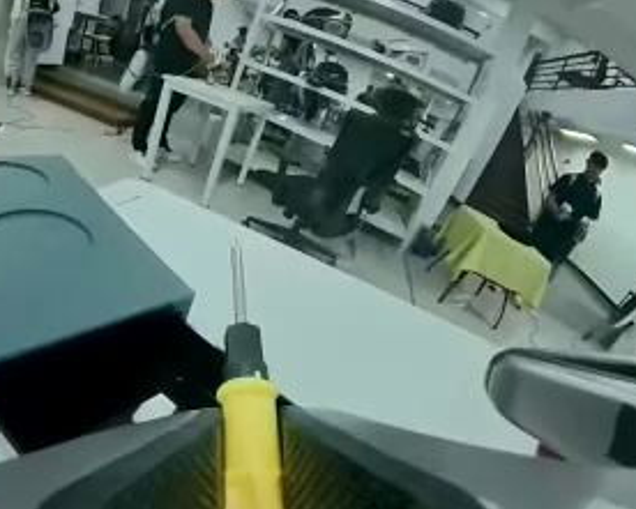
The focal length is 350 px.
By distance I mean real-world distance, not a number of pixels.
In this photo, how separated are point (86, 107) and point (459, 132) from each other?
147.42 inches

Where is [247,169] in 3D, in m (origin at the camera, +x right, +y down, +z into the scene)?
(-0.600, -0.747, 2.916)

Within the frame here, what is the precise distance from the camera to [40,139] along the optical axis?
2140 millimetres

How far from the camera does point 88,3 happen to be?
3.605 m

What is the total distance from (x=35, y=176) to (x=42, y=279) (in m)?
0.147

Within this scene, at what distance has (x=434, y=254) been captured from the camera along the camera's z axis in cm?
334.8

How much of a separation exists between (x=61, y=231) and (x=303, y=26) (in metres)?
2.950

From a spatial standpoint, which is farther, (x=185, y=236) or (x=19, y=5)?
(x=19, y=5)

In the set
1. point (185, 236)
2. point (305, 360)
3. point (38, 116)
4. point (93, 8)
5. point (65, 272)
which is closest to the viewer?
point (65, 272)

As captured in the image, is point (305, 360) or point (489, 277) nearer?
point (305, 360)

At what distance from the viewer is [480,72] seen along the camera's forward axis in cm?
302.5

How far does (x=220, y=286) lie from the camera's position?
352 mm

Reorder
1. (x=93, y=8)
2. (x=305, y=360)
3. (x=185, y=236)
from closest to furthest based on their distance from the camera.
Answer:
(x=305, y=360)
(x=185, y=236)
(x=93, y=8)

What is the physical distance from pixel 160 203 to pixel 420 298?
2369 millimetres

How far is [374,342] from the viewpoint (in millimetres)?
391

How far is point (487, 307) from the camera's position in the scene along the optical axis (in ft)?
9.827

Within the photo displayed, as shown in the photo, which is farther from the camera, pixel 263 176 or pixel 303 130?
pixel 303 130

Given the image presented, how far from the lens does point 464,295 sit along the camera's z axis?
116.34 inches

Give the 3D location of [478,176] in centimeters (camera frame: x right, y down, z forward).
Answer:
(257.1, -122.1, 536.0)

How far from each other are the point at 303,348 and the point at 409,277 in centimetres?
256.3

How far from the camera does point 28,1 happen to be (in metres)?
2.236

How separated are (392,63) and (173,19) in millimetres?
1701

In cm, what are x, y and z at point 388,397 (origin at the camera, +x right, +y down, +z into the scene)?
(7.0, 13.7, 32.6)
